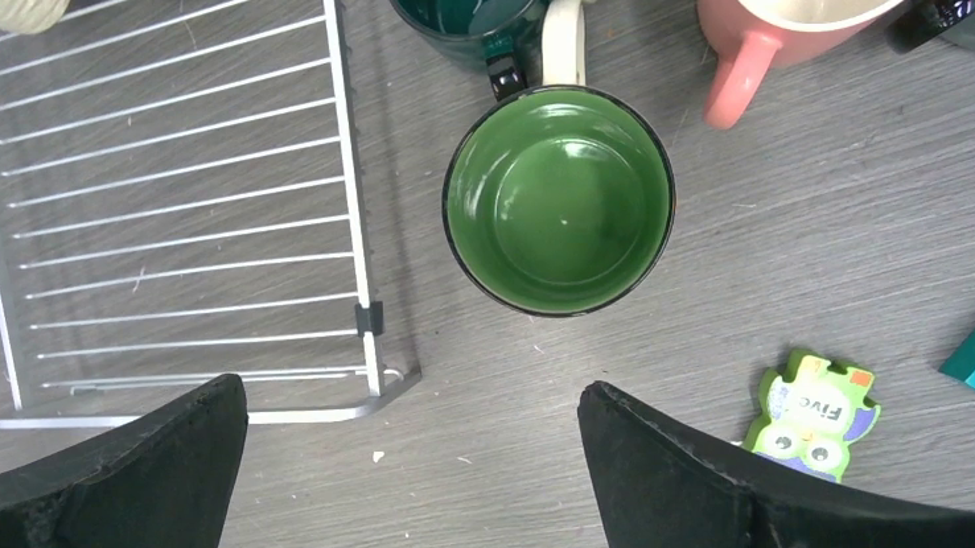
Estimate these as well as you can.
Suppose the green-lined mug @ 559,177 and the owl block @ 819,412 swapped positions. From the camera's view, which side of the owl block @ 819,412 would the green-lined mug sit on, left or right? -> right
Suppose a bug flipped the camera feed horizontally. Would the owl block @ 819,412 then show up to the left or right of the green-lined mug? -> left
